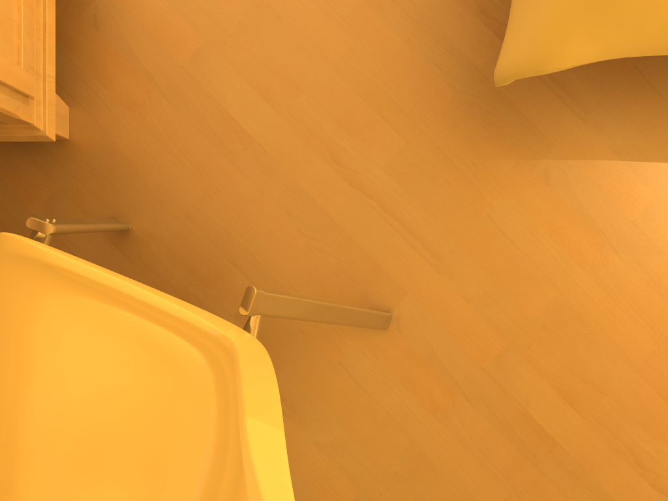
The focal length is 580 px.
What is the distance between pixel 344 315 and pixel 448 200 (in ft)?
1.09

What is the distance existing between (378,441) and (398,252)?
0.35 m

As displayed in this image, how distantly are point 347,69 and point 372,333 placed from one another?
495 millimetres

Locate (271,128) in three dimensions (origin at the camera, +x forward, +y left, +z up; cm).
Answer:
(108, 12, 23)

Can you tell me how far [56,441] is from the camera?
2.16ft

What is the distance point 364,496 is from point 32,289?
2.35 ft

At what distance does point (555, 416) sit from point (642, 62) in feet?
2.23

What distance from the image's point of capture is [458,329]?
3.54 feet

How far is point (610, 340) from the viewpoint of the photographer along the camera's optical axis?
108 centimetres

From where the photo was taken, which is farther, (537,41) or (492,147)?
(492,147)

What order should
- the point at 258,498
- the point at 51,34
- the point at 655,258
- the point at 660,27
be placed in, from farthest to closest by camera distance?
1. the point at 655,258
2. the point at 51,34
3. the point at 660,27
4. the point at 258,498

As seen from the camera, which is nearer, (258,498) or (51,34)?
(258,498)

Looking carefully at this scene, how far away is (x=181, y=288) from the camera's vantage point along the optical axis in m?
1.08

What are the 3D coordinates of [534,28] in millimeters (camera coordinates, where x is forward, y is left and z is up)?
(719, -249, 276)

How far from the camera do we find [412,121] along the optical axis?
108 centimetres

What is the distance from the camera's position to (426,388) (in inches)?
42.5

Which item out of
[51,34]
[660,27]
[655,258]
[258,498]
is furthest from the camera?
[655,258]

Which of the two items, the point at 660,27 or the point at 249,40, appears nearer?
the point at 660,27

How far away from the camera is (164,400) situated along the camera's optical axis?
2.19ft

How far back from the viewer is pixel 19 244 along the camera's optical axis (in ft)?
2.08

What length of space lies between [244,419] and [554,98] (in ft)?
2.94

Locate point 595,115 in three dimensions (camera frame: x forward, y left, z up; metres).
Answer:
(1.08, -0.49, 0.25)

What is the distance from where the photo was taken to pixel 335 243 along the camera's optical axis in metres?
1.08
